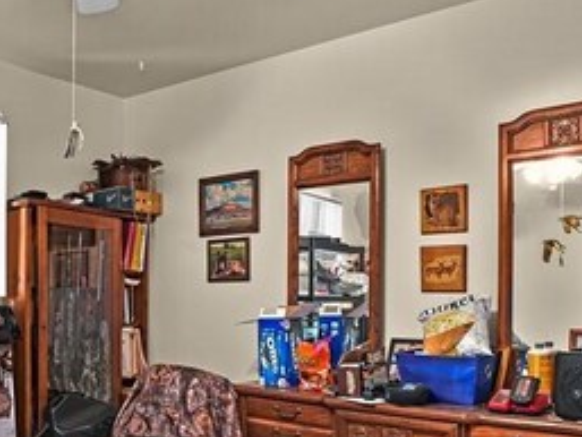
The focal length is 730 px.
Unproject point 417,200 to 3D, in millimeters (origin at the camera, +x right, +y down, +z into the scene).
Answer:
(565, -70, 3589)

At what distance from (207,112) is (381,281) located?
1.49 m

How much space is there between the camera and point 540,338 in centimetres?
319

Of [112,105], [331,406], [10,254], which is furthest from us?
[112,105]

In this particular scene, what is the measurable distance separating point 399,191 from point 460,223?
34 cm

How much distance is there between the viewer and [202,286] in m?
4.23

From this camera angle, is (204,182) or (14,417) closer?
(14,417)

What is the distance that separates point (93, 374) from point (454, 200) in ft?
6.84

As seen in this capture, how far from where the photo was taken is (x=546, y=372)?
2999 mm

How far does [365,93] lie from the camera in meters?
3.77

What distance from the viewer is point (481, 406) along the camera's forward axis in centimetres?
303

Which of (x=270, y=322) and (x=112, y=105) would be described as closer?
(x=270, y=322)

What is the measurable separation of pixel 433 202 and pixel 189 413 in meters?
1.51

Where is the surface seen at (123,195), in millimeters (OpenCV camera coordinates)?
(-978, -131, 4164)

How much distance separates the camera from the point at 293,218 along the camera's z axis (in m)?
3.90

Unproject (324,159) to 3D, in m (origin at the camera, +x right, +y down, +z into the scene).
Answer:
(0.15, -0.29, 3.83)

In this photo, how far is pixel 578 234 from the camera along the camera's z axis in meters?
3.14

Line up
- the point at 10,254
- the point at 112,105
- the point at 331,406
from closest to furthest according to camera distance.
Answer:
the point at 331,406
the point at 10,254
the point at 112,105

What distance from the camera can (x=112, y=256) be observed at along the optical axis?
4.10 metres

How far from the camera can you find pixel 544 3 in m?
3.35

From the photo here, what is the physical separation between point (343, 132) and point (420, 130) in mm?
397

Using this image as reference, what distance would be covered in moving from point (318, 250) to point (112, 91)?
5.73 ft

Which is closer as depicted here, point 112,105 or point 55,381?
point 55,381
